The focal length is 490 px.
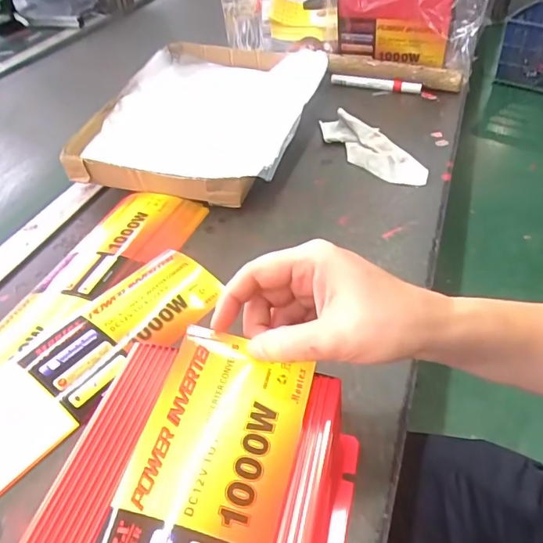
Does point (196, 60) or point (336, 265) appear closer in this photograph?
point (336, 265)

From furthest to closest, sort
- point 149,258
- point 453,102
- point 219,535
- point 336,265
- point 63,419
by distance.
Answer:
point 453,102 → point 149,258 → point 63,419 → point 336,265 → point 219,535

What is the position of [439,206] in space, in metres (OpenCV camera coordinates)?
(0.181, -0.070, 0.523)

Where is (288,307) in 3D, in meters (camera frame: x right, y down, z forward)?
(0.011, 0.023, 0.311)

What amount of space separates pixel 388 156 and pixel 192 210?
242 millimetres

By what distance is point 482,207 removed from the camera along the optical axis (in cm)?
160.6

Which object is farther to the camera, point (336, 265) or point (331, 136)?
point (331, 136)

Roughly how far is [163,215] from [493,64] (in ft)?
7.103

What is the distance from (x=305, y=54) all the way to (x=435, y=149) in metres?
0.226

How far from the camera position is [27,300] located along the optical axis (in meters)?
0.436

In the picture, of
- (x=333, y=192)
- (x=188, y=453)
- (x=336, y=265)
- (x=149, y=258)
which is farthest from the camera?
(x=333, y=192)

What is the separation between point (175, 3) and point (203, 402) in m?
1.107

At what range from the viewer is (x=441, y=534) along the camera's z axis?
456mm

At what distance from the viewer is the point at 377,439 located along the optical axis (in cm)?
33.8

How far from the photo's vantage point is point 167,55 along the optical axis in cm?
69.5

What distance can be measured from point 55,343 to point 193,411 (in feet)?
0.601

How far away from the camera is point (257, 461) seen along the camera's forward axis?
0.249 m

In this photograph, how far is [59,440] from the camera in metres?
0.344

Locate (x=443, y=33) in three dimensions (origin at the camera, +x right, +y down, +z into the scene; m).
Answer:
(0.240, -0.333, 0.679)

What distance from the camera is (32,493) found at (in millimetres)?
321

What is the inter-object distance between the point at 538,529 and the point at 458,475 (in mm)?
96

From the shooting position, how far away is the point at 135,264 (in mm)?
463

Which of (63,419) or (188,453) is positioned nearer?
(188,453)
